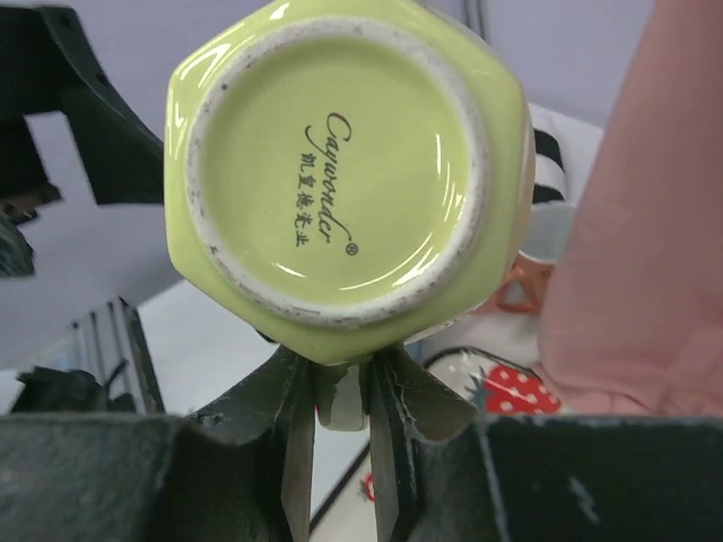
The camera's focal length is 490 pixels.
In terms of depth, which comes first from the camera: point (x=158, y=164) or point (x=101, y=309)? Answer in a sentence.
That would be point (x=158, y=164).
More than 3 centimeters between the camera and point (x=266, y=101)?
yes
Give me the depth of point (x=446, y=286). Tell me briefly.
About 8.3 centimeters from the camera.
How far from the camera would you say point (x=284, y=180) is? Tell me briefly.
7.9 centimeters, roughly.
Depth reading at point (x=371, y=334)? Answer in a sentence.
I'd say 8.5 centimeters.
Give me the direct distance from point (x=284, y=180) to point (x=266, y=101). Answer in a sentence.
It's about 1.2 centimeters.
